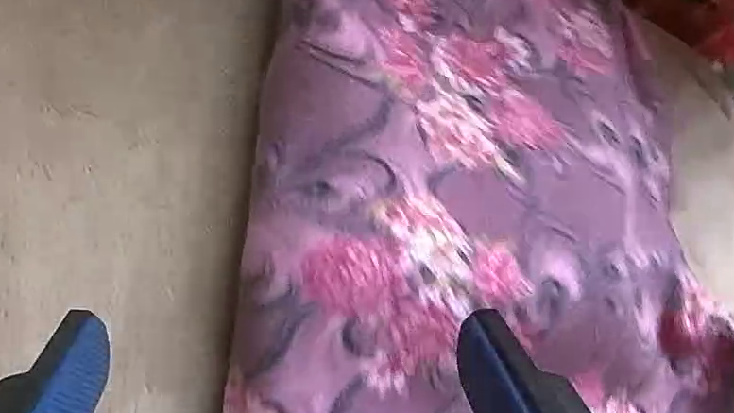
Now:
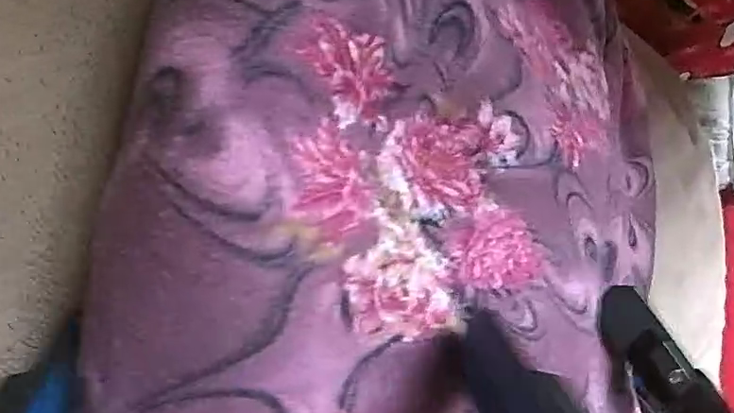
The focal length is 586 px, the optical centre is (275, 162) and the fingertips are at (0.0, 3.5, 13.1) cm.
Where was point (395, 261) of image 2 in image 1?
[450, 114]
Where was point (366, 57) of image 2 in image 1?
out of view
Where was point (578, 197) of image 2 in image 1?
[587, 96]
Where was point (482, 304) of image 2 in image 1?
[520, 153]
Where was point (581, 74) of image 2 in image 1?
[583, 24]
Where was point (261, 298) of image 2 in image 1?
[370, 103]
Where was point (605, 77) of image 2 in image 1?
[606, 30]
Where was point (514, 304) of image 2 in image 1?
[546, 156]
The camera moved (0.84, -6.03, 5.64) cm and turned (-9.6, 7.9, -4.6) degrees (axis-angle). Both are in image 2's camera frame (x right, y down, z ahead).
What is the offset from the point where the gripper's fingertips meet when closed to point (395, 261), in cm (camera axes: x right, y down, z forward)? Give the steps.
Match in image 1: (450, 114)
Lens distortion: small
Corrected for the turn = (450, 114) rotated by (9.6, -7.9, 4.6) degrees = (375, 27)
Disparity in y = 27 - 261 = -234 px
Pixels from centre = 27 - 162 = -135 px
Depth = (focal length * move down - pixels from centre * move ahead) / disparity = (586 * (-6.03) - (-135) * 5.64) / (-234) = (-3533.58 - (-761.4)) / (-234) = -2772.18 / (-234) = 11.8 cm
Right of the camera = (x - centre x) * depth / focal length = (395 - 275) * 11.8 / 586 = 2.4 cm
Down from the camera = (y - centre y) * depth / focal length = (261 - 162) * 11.8 / 586 = 2.0 cm
Offset = (right, down, depth) - fingertips = (2.4, 2.0, 11.8) - (0.0, 3.5, 13.1) = (2.4, -1.5, -1.3) cm
Between the fingers? maybe
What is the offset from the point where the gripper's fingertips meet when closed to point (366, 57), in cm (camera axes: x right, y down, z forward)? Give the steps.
Match in image 1: out of view, so can't triangulate
Depth ~ 11.4 cm
Right of the camera = (x - centre x) * depth / focal length = (366 - 275) * 11.4 / 586 = 1.8 cm
Down from the camera = (y - centre y) * depth / focal length = (57 - 162) * 11.4 / 586 = -2.0 cm
Offset = (right, down, depth) - fingertips = (1.8, -2.0, 11.4) - (0.0, 3.5, 13.1) = (1.8, -5.5, -1.7) cm
Between the fingers? no
